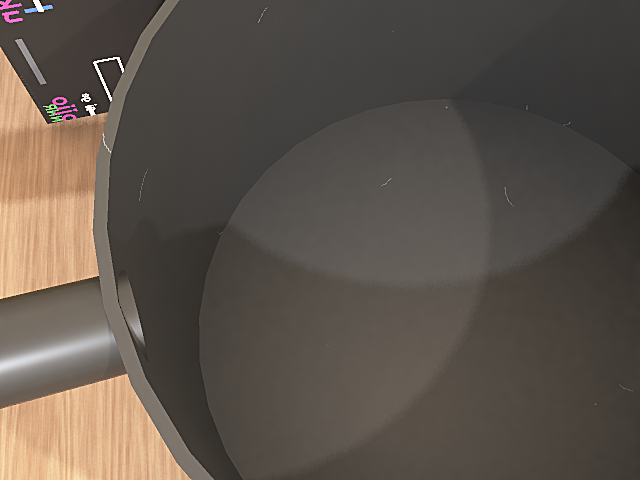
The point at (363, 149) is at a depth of twenty-nine centimetres.
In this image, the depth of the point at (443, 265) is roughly twenty-seven centimetres.
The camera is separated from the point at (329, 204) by twenty-eight centimetres.
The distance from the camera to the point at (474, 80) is twenty-nine centimetres.
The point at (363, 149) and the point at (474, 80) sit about five centimetres from each other.
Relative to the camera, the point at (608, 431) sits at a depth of twenty-five centimetres.
